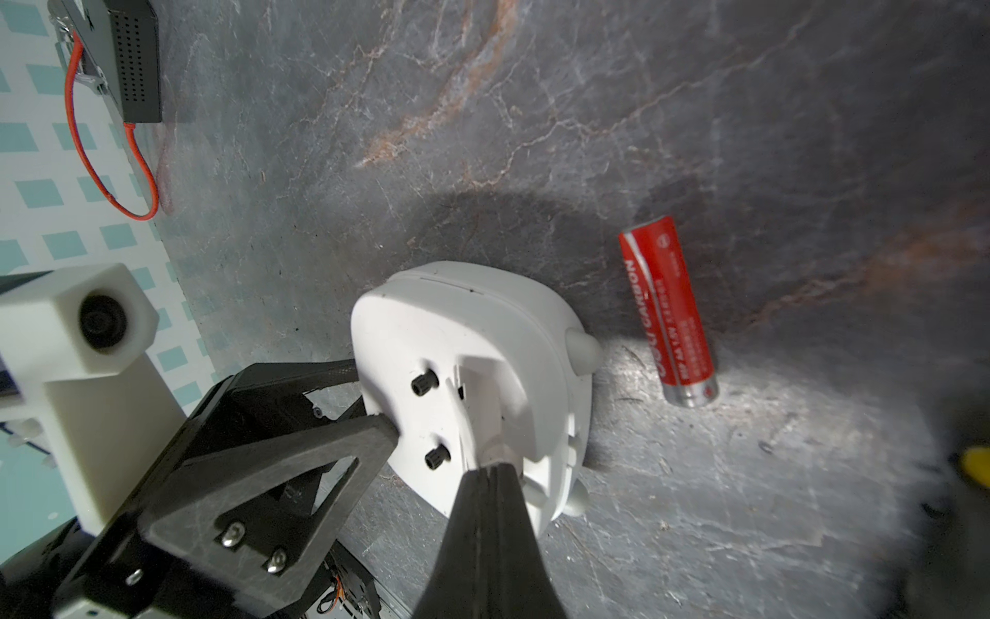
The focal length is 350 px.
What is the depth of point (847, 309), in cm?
7.8
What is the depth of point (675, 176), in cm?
9.0
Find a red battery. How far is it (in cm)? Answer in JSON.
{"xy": [651, 246], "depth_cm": 8.6}
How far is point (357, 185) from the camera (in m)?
0.17
